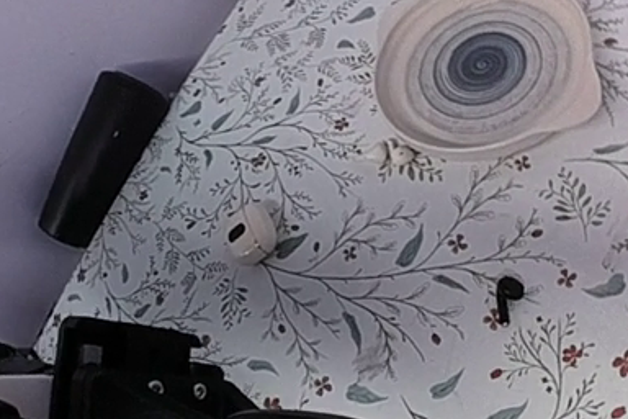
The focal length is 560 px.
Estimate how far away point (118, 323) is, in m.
0.210
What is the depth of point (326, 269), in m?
0.435
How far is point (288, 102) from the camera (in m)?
0.538
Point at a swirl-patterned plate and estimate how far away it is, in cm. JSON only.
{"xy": [484, 64], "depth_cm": 40.1}
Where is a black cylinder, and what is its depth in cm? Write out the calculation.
Position in the image: (125, 113)
Opposite edges: (59, 240), (139, 81)
Size in the image = √((139 - 59)² + (240 - 81)²) = 178 px
Real size ≈ 21.3 cm
Depth = focal length × real size / size in the image = 560 × 21.3 / 178 = 67.0 cm
